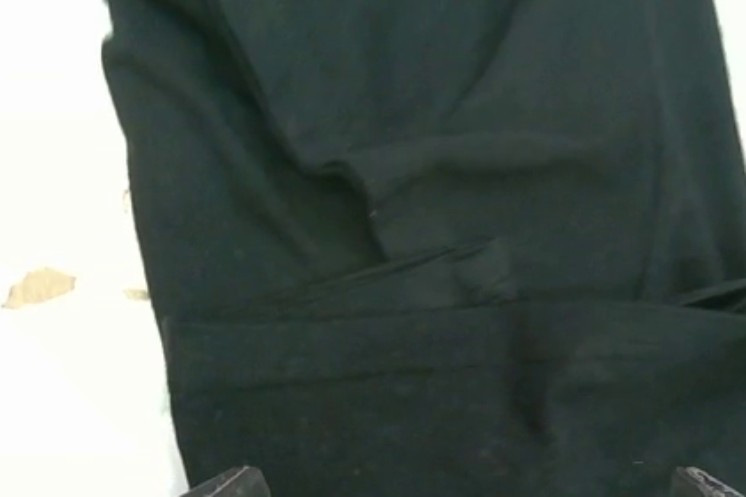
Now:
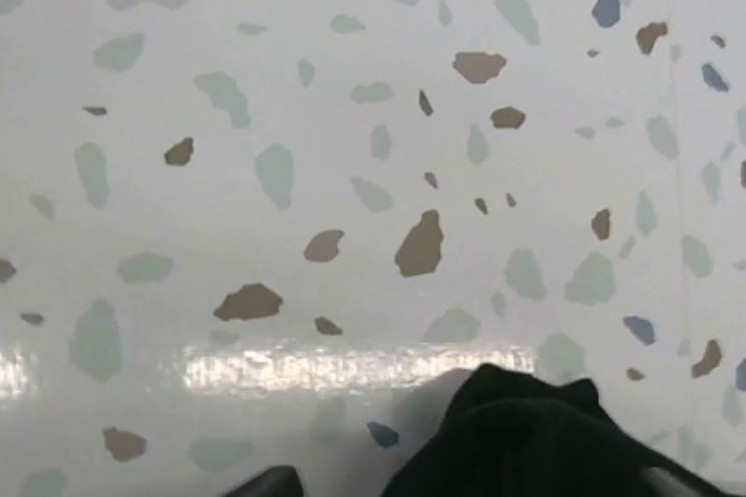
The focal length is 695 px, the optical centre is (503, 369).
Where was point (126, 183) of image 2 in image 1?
out of view
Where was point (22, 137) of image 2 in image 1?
out of view
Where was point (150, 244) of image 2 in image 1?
out of view
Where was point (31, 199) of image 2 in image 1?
out of view
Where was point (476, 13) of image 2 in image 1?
out of view
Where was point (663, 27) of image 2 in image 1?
out of view
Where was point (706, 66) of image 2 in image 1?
out of view
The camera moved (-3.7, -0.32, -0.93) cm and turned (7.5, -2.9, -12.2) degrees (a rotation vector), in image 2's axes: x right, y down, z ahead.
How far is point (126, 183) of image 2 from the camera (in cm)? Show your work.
Same point in image 1: out of view, so can't triangulate
Depth by eye ~ 19.3 cm
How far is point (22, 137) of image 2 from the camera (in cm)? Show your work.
Same point in image 1: out of view, so can't triangulate
Depth by eye ~ 18.3 cm
